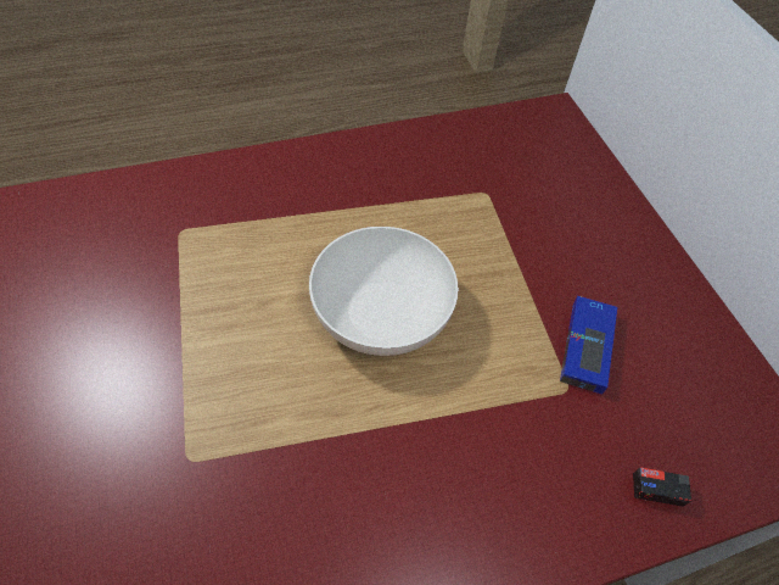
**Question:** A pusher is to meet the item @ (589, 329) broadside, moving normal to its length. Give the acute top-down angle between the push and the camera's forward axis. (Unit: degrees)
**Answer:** 72

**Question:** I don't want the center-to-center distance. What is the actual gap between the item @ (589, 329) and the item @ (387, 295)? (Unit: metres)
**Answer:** 0.185

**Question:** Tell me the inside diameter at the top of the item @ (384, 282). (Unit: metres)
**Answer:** 0.216

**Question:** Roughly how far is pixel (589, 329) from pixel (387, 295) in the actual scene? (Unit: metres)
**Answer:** 0.321

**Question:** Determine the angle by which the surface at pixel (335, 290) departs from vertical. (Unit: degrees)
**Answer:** 53

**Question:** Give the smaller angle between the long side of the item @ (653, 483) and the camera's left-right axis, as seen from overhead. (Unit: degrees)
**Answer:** 10

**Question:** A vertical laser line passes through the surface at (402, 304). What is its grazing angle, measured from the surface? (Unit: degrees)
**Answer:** 90

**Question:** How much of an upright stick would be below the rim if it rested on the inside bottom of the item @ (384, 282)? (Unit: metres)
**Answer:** 0.074

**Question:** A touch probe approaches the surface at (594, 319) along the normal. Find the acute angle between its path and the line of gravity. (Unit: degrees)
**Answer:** 0

